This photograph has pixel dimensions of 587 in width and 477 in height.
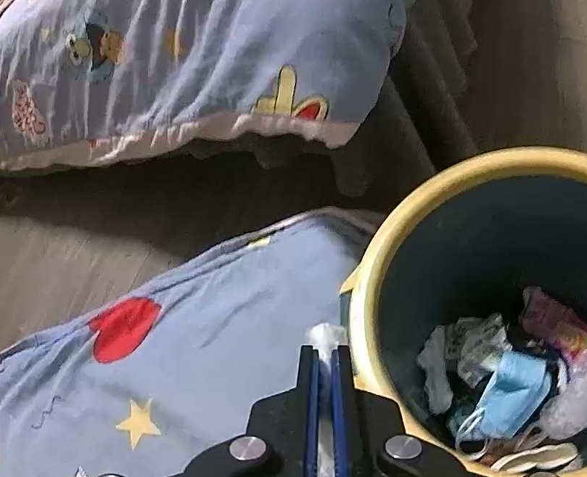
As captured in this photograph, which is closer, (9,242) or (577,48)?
(577,48)

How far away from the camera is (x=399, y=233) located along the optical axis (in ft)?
1.077

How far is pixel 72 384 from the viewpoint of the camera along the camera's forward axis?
413mm

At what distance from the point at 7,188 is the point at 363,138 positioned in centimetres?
148.1

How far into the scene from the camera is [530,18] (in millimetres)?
836

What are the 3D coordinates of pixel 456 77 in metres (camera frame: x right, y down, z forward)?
(0.220, -0.224, 0.558)

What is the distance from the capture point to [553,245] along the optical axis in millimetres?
363

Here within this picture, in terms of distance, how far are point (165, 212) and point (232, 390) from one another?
2.047 feet

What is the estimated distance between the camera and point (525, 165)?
317mm

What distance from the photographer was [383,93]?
1.425ft

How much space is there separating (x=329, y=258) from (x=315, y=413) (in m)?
0.281

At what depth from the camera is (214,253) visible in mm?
430

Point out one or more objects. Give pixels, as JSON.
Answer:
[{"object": "white tissue", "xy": [325, 339]}]

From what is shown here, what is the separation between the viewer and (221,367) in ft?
1.170

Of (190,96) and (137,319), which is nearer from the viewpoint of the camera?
(137,319)

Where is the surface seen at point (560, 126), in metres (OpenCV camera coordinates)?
(0.445, -0.194, 0.639)

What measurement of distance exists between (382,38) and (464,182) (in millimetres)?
129

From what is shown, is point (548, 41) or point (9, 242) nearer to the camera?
point (548, 41)
